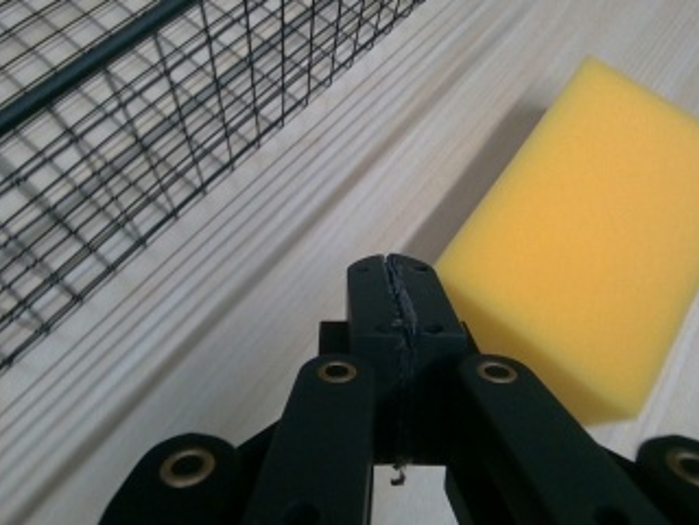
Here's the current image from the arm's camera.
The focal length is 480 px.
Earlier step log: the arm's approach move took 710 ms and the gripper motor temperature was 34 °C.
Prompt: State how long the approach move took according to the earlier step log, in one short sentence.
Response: The approach move took 710 ms.

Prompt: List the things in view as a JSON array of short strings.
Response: ["black gripper", "yellow sponge", "dark wire mesh basket", "pale wood-grain surface"]

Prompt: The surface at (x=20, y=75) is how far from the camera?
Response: approx. 17.7 cm

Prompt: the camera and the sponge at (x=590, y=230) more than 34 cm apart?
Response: no

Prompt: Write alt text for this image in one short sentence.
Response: A black robotic gripper points toward a yellow sponge on a pale wood-grain surface, with a dark wire mesh basket at the upper left.

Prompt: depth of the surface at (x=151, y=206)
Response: approx. 16.5 cm

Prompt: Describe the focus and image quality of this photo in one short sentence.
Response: The photo is slightly soft and a little grainy, but the main shapes are easy to make out.

